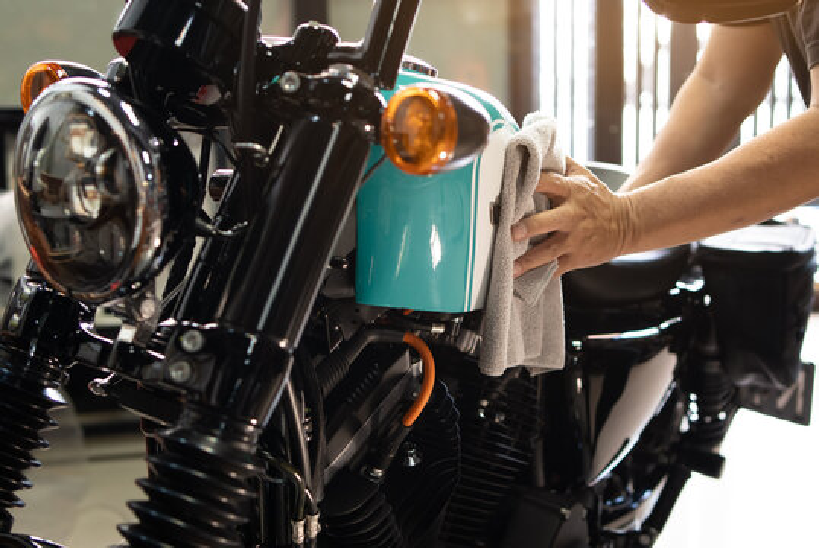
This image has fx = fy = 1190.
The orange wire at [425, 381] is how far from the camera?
about 124.7 cm
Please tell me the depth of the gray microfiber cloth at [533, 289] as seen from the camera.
about 126.5 cm
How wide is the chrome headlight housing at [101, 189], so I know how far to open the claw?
about 18.3 cm
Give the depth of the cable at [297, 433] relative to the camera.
about 107.5 cm
